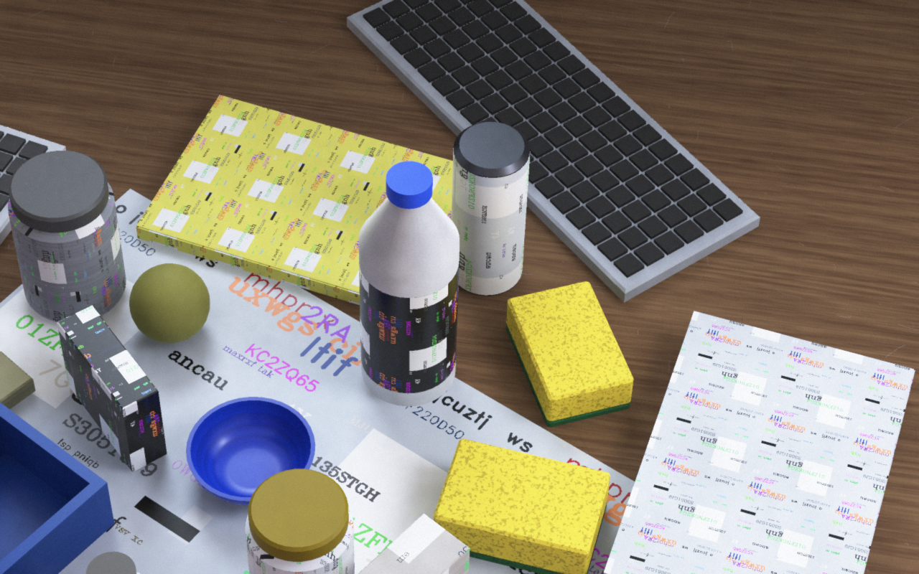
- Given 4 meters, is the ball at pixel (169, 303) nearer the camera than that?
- Yes.
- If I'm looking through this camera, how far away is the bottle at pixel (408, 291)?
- It's 1.43 meters away.
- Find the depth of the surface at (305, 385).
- Roughly 1.53 meters.
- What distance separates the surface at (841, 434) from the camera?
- Around 1.47 meters.
